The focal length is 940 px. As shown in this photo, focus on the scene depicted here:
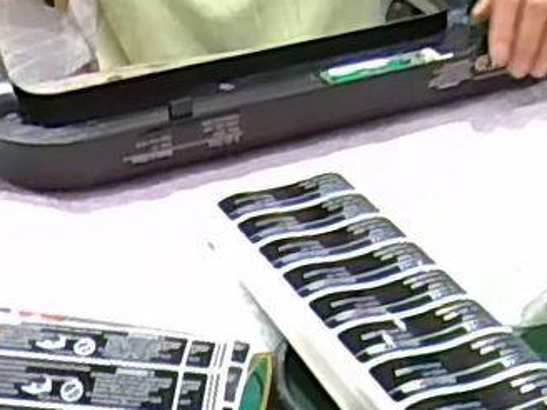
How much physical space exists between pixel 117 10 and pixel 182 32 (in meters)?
0.080

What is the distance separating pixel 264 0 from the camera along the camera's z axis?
3.123 ft

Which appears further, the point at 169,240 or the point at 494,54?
the point at 494,54

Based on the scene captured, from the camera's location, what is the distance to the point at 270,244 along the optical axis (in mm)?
506

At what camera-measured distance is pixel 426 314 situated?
462 mm

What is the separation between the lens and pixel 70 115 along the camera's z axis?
0.728m

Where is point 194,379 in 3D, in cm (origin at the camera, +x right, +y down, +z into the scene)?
(-3.6, 7.9, 42.4)

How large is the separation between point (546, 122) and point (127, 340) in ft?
1.191

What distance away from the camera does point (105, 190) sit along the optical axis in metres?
0.605

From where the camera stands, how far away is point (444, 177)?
61.0cm

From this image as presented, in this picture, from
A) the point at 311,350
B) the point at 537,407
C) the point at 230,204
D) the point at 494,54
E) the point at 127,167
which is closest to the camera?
the point at 537,407

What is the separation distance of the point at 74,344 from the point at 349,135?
0.953 ft

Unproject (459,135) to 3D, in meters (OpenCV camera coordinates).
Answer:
(0.128, -0.048, 0.659)

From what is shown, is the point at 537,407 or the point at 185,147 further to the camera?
the point at 185,147

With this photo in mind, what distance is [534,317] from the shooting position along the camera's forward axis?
48.4 cm

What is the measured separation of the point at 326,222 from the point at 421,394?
0.474 ft

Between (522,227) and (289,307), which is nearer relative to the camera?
(289,307)

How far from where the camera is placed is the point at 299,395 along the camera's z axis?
1.471 feet

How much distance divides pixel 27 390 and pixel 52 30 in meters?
2.037

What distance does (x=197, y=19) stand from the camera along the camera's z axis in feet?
3.165

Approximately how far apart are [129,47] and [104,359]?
0.643 metres

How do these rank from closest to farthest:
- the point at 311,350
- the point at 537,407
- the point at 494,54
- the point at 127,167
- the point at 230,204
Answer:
the point at 537,407 < the point at 311,350 < the point at 230,204 < the point at 127,167 < the point at 494,54

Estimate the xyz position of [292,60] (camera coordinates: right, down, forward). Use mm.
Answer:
(16, -118, 771)
